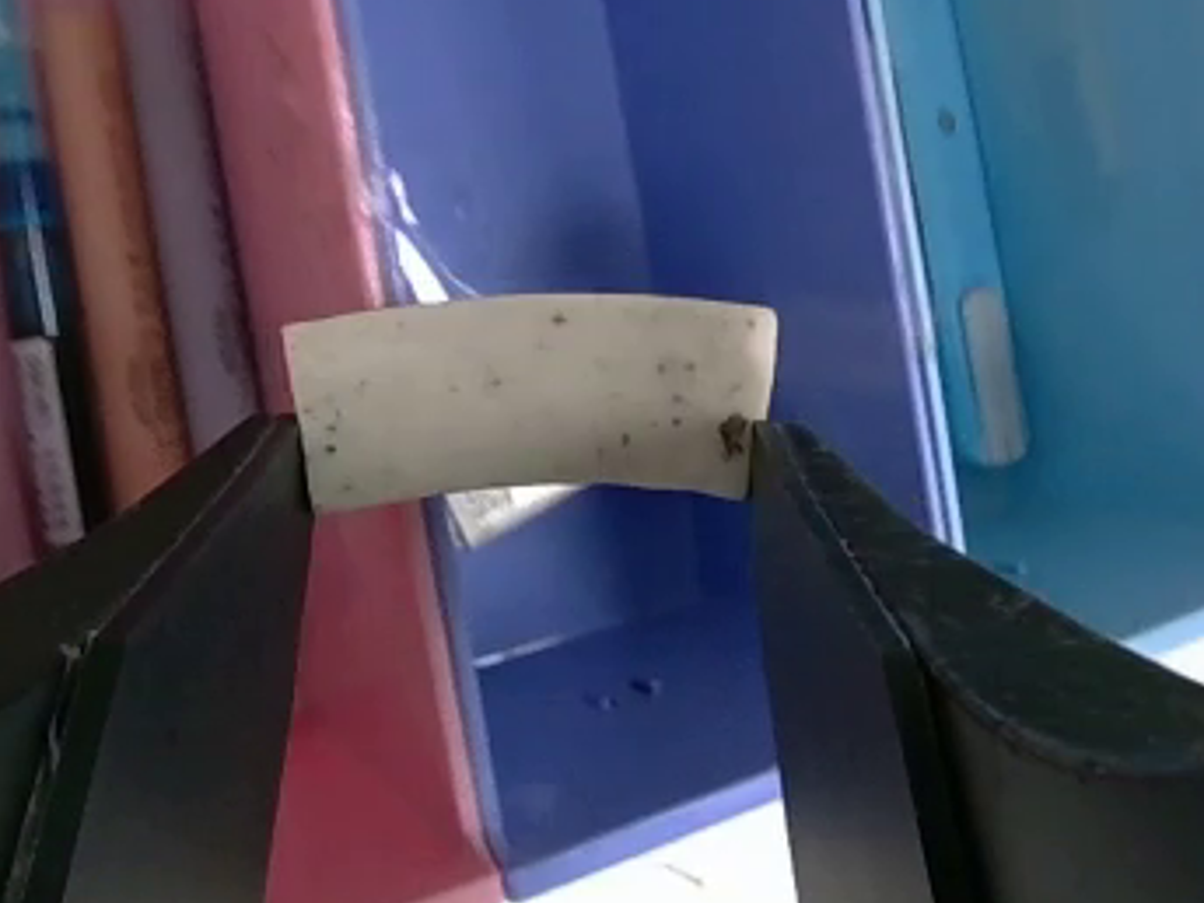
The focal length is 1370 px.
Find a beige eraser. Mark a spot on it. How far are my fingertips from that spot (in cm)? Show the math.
Where the fingertips would meet: pixel (530, 449), depth ≈ 14.9 cm
Beige eraser: pixel (484, 393), depth ≈ 14.2 cm
Ahead = object depth - fingertip depth = 14.2 - 14.9 = -0.7 cm
Right of the fingertips ≈ -0.4 cm
Down from the fingertips ≈ -0.7 cm
Straight-line distance = √(ahead² + right² + down²) = √((-0.7)² + (-0.4)² + (-0.7)²) = 1.1 cm
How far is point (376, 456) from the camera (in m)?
0.142
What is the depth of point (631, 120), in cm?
24.8
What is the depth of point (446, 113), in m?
0.236
